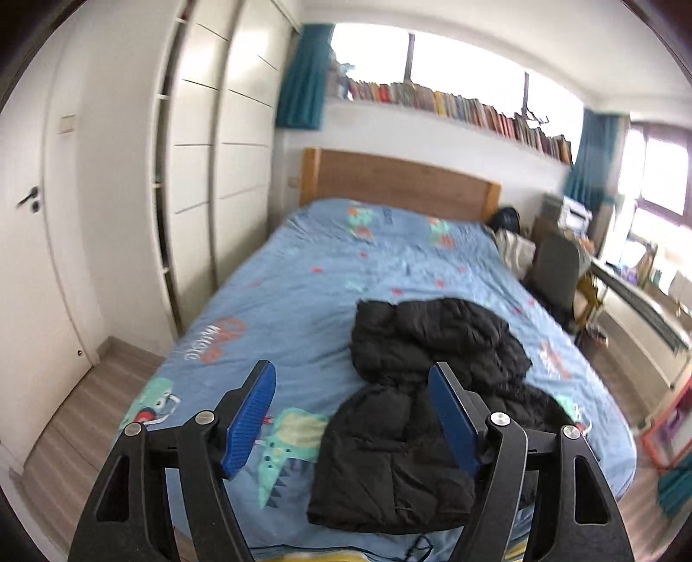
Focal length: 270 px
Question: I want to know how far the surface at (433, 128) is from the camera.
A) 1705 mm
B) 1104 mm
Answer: A) 1705 mm

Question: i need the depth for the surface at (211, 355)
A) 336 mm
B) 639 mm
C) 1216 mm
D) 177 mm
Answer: B) 639 mm

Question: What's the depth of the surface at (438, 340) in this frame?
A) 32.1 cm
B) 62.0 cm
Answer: B) 62.0 cm

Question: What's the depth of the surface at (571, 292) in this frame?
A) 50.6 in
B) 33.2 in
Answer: A) 50.6 in

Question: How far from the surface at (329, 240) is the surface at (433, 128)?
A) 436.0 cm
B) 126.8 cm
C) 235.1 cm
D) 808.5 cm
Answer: B) 126.8 cm

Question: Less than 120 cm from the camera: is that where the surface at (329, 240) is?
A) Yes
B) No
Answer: B) No

